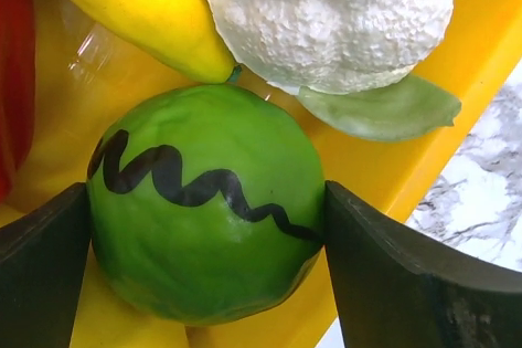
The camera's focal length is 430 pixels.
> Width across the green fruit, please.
68 millimeters
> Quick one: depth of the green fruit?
114 millimeters
